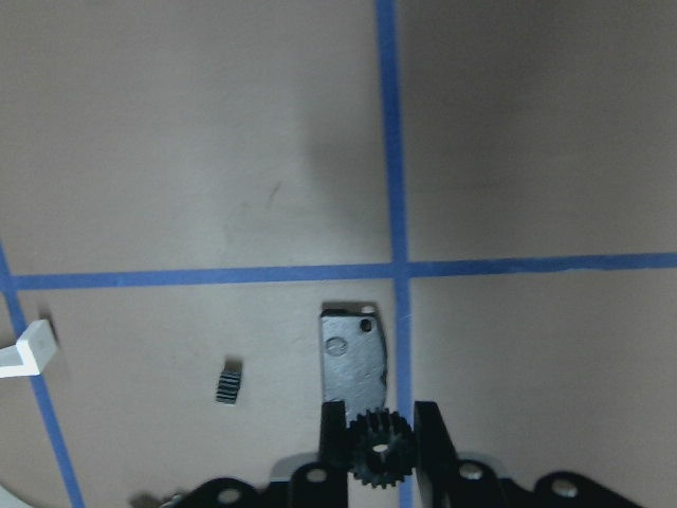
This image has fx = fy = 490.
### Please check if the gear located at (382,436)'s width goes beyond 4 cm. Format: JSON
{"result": false}

